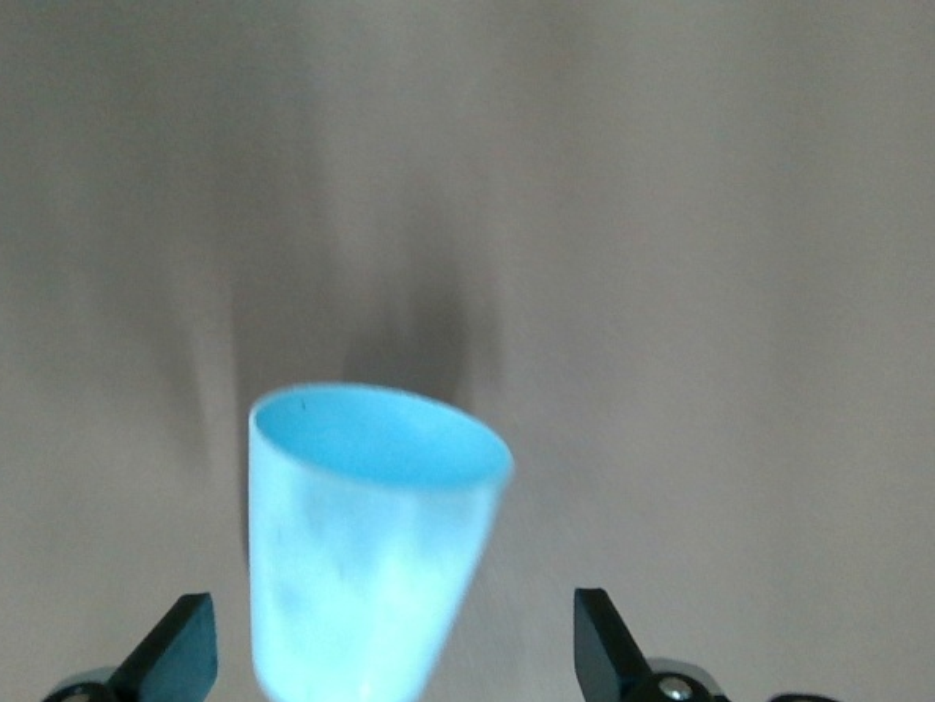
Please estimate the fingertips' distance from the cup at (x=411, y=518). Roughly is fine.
1 in
